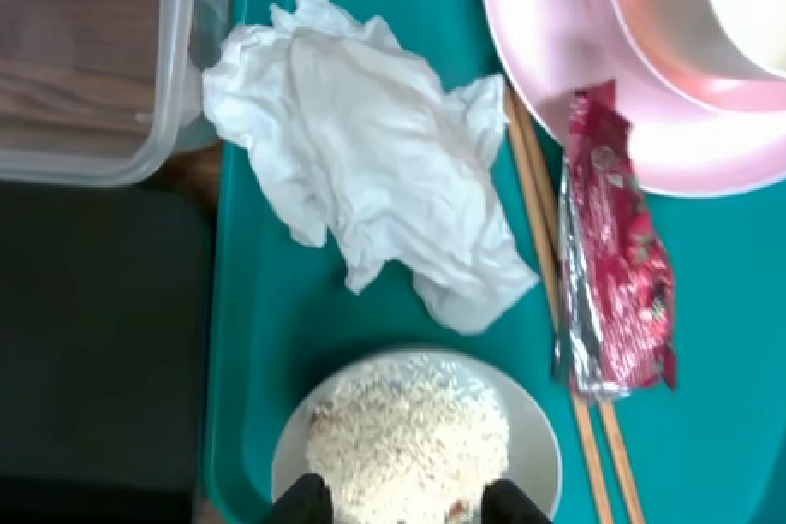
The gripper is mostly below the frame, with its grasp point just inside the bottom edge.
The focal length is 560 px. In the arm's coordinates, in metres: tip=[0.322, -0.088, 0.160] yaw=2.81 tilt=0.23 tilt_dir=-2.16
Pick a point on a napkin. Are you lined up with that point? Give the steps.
Napkin: at (375, 160)
Going straight down, the gripper lands at: (387, 296)
Offset right in the image ≈ -0.004 m
Offset up in the image ≈ 0.059 m
Image right, in the arm's axes = (cos(yaw), sin(yaw)) = (cos(2.81), sin(2.81)) = (-0.946, 0.326)
Image up, in the arm's axes = (-sin(yaw), cos(yaw)) = (-0.326, -0.946)
Move = offset right × image right + offset up × image up = -0.004 × (-0.946, 0.326) + 0.059 × (-0.326, -0.946) = (-0.015, -0.057) m
New position = tip + move = (0.322, -0.088) + (-0.015, -0.057) = (0.307, -0.145) m
Length of the move = √((-0.015)² + (-0.057)²) = 0.059 m
Lined up (within 0.02 m)? 0.059 ≥ 0.02, so no
